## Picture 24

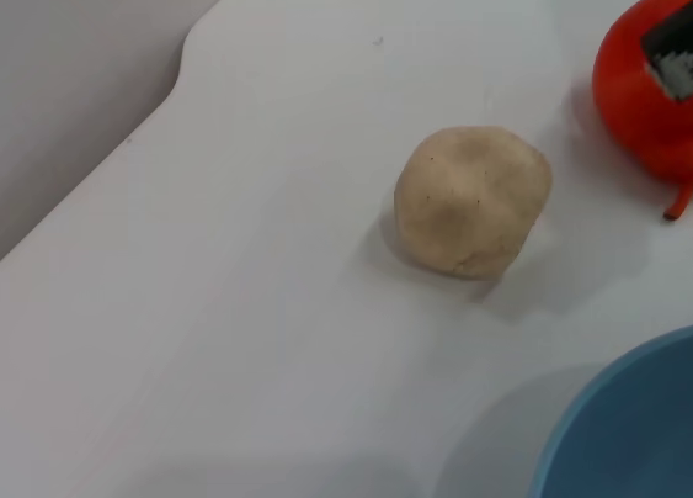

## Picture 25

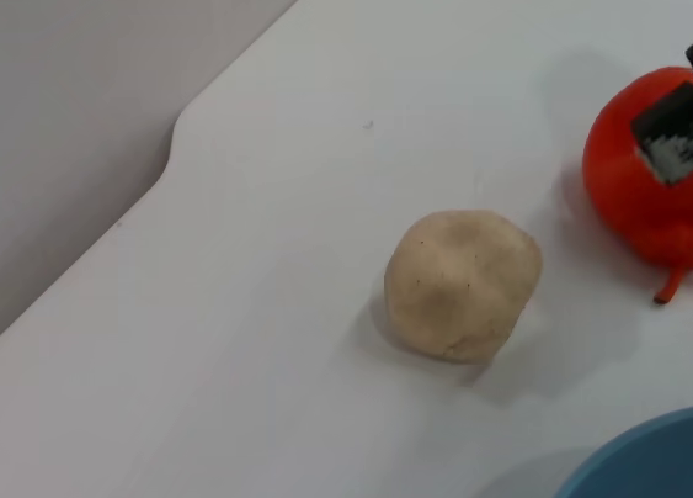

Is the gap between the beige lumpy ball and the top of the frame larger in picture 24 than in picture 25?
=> no
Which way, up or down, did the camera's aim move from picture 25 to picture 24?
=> down
